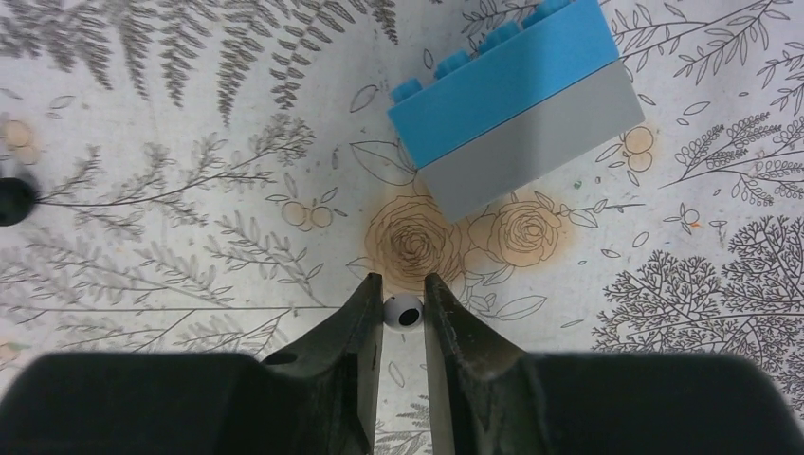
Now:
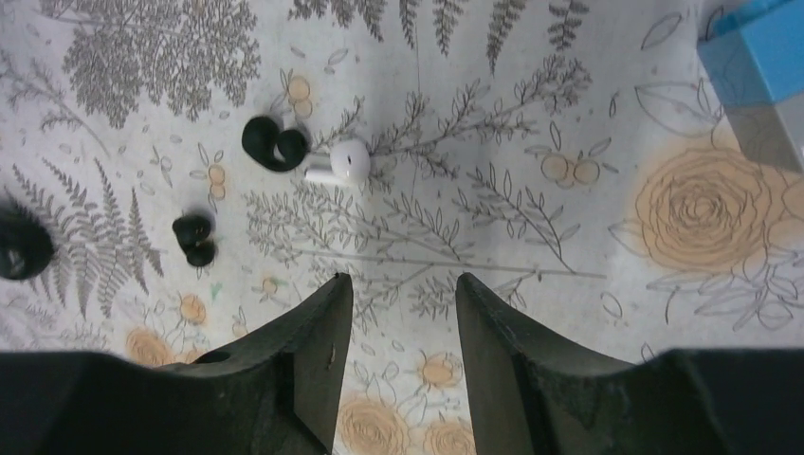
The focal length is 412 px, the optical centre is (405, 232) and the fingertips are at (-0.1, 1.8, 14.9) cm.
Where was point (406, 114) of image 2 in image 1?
[146, 164]
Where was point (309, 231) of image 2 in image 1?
[52, 287]
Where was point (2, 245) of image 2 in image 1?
out of view
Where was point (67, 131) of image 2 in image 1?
out of view
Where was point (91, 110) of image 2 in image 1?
out of view
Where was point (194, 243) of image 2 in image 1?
out of view
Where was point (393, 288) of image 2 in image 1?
[157, 338]
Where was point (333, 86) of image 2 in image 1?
[60, 133]
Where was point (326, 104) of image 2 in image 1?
[54, 151]
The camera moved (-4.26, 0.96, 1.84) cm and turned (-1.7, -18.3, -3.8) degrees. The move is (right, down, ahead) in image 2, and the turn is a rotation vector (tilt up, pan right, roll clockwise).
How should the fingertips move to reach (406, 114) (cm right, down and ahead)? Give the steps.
In image 1: (146, 164)
Lens distortion: small
Corrected for the turn = (146, 164) rotated by (1.7, 18.3, 3.8) degrees = (307, 150)
Disparity in x = 307 - 406 = -99 px
Pixels from centre = 307 - 405 = -98 px
Depth = (focal length · move right - pixels from centre · move ahead) / disparity = (412 · (-4.26) - (-98) · 1.84) / (-99) = (-1755.12 - (-180.32)) / (-99) = -1574.8 / (-99) = 15.9 cm
Right of the camera = (x - centre x) · depth / focal length = (406 - 405) · 15.9 / 412 = 0.0 cm
Down from the camera = (y - centre y) · depth / focal length = (114 - 232) · 15.9 / 412 = -4.6 cm
From the fingertips = (right, down, depth) - fingertips = (0.0, -4.6, 15.9) - (-0.1, 1.8, 14.9) = (0.1, -6.4, 1.0) cm
Would the fingertips close on that exact spot? no
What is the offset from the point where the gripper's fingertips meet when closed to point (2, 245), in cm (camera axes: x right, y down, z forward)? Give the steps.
In image 1: out of view, so can't triangulate
Depth by eye ≈ 23.4 cm
Right of the camera ≈ -23.3 cm
Down from the camera ≈ 0.7 cm
From the fingertips = (right, down, depth) - fingertips = (-23.3, 0.7, 23.4) - (-0.1, 1.8, 14.9) = (-23.2, -1.1, 8.5) cm
Would the fingertips close on that exact spot? no
